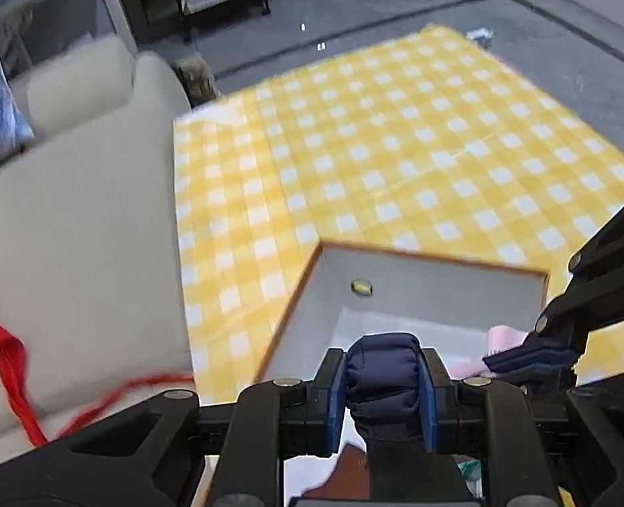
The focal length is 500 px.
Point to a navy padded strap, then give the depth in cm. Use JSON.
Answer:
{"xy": [385, 365], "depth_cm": 13.0}

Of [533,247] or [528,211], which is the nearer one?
[533,247]

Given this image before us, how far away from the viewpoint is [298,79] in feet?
2.879

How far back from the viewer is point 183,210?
0.701 m

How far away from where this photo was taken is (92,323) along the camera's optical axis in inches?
23.38

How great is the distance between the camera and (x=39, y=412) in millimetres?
525

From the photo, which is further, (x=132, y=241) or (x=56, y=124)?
(x=56, y=124)

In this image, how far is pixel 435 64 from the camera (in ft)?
2.701

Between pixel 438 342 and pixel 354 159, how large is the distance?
12.34 inches

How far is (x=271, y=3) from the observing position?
227.2 centimetres

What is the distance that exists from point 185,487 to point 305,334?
0.368 m

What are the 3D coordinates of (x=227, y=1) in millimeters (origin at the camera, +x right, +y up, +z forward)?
(-426, 1157, 2104)

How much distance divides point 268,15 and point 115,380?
6.798ft

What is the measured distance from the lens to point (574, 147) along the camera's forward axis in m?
0.616

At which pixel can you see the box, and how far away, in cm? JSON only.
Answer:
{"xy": [439, 264], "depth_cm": 41.7}

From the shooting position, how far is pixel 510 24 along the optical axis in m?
1.704

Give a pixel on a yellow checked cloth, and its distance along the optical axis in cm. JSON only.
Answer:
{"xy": [385, 144], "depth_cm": 69.9}

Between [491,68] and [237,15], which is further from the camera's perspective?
[237,15]

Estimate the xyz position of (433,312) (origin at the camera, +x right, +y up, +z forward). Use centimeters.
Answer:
(11.7, -5.8, 47.7)

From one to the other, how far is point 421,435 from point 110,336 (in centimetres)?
53.8
